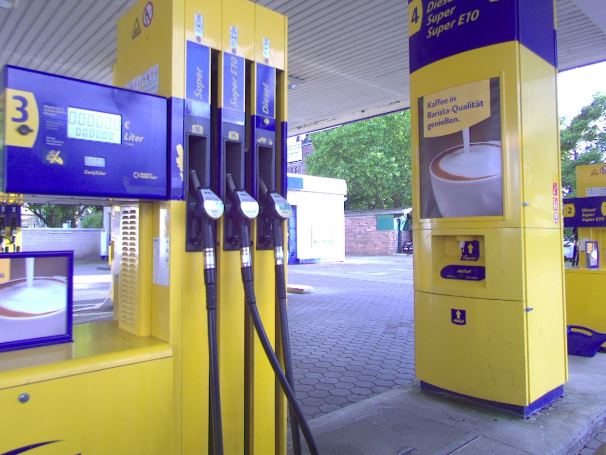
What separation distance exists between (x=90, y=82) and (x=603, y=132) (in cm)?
2977

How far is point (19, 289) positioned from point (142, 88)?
7240 millimetres

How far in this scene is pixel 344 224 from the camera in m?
26.1

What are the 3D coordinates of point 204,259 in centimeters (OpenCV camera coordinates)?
(-440, 139, 1991)

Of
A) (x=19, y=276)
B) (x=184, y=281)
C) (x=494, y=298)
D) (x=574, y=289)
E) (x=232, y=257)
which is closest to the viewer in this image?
(x=574, y=289)

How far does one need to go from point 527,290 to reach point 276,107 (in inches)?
535

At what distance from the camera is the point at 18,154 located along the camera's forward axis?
1222 mm

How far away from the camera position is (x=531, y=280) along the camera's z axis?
55.5 ft

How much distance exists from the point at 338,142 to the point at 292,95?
130 ft

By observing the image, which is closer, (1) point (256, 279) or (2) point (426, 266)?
(2) point (426, 266)

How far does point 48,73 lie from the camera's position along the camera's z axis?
1.29m

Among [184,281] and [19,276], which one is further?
[184,281]

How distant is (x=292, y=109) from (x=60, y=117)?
0.92 m

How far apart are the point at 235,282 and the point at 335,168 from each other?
2960 centimetres

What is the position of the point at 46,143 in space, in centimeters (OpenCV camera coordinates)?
(-78, -24, 129)

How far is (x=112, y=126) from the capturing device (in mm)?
1252

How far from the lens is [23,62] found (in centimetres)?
124

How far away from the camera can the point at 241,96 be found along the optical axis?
1.81 m

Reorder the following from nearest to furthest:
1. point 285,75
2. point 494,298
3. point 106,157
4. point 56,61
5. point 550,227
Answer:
1. point 56,61
2. point 106,157
3. point 285,75
4. point 550,227
5. point 494,298

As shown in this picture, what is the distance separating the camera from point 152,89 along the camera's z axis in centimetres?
133

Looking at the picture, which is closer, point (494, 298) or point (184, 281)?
point (494, 298)

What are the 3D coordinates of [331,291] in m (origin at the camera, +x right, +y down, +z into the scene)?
(0.69, 1.55, 11.61)

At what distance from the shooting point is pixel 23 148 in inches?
49.0
